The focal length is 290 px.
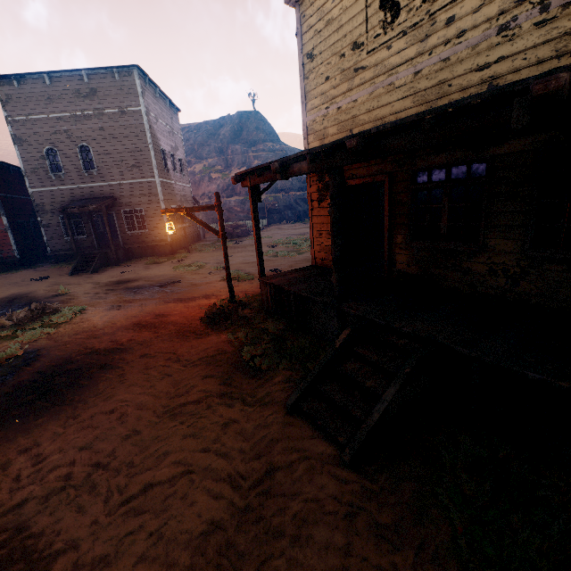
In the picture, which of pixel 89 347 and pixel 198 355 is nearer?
pixel 198 355

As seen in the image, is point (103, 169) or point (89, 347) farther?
point (103, 169)

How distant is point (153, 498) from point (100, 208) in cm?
1773

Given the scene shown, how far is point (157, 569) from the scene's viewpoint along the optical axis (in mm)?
2488

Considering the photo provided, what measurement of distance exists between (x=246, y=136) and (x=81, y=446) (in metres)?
60.3

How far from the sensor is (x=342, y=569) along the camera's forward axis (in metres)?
2.38

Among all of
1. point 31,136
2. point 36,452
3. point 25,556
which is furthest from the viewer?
point 31,136

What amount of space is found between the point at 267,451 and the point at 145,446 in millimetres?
1669

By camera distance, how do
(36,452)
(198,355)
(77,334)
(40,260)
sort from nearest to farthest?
1. (36,452)
2. (198,355)
3. (77,334)
4. (40,260)

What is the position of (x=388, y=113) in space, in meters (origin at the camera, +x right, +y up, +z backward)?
(2.07, 3.46, -5.75)

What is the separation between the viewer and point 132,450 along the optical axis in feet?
12.4

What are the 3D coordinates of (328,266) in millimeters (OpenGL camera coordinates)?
(1266, 561, -8352)

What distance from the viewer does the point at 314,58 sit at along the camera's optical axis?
7055 millimetres

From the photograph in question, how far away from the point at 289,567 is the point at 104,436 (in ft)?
10.1

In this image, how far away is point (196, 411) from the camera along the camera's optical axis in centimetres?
441

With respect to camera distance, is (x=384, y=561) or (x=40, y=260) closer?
(x=384, y=561)

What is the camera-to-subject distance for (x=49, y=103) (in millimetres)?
16766

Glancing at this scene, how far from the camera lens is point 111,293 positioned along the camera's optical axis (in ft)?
38.5

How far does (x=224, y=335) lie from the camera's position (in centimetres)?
689

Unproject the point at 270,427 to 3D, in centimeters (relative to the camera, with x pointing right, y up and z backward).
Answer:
(-20, -196, -394)

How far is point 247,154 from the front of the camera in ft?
160

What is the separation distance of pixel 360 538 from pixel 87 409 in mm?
4474

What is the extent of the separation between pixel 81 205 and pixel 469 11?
61.5ft
